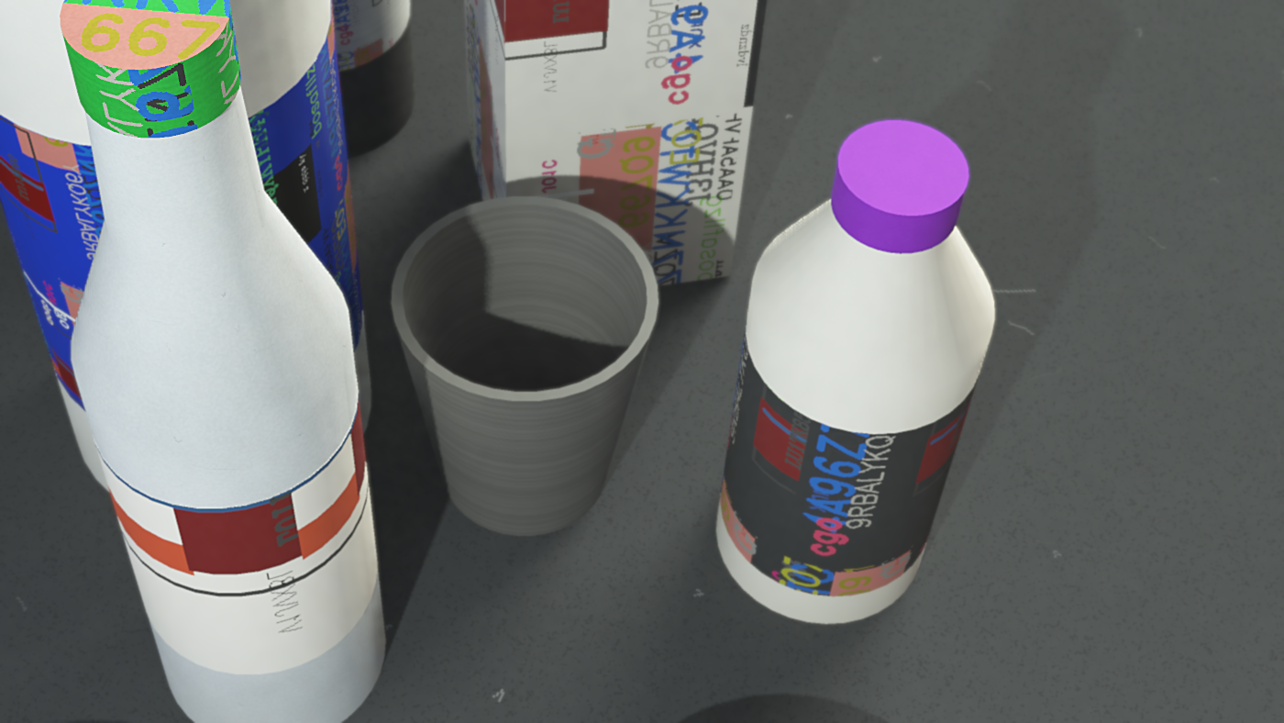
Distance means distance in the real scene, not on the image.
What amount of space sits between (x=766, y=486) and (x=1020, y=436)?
0.117 metres

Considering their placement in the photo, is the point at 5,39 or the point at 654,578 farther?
the point at 654,578

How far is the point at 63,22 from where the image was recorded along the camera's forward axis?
338 millimetres

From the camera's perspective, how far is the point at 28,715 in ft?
1.663

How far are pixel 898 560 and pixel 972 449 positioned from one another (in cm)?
7.0

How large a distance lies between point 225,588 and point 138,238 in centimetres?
10.6

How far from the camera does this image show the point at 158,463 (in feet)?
1.322

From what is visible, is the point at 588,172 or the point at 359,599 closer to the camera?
the point at 359,599

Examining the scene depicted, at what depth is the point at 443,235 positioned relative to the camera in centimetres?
51.6

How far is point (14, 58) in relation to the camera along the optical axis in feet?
1.338

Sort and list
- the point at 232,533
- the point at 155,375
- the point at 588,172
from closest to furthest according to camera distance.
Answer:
the point at 155,375, the point at 232,533, the point at 588,172

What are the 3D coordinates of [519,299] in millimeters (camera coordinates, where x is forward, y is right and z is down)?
(546, -35, -18)

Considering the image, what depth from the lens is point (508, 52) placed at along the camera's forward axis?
0.515 metres

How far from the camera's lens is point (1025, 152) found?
0.655 m

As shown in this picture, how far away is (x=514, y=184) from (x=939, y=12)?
0.711ft

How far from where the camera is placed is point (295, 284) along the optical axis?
39.3cm

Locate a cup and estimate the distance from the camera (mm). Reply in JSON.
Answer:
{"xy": [525, 332], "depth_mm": 555}

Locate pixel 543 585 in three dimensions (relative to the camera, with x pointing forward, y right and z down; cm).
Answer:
(54.0, -2.8, 6.4)
